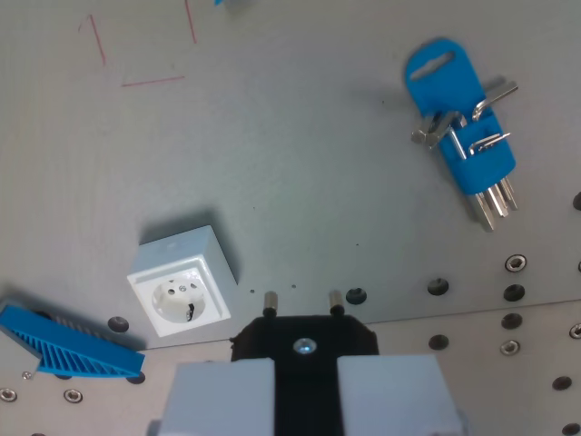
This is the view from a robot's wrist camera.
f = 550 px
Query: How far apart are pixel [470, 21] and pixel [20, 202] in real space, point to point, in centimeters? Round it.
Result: 36 cm
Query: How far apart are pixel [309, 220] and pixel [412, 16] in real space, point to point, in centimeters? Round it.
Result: 17 cm
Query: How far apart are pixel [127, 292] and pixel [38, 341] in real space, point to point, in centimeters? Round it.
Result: 8 cm
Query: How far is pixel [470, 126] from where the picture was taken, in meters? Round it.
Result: 0.39 m
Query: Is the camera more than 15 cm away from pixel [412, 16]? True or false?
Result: true
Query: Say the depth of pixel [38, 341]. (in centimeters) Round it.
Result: 46 cm
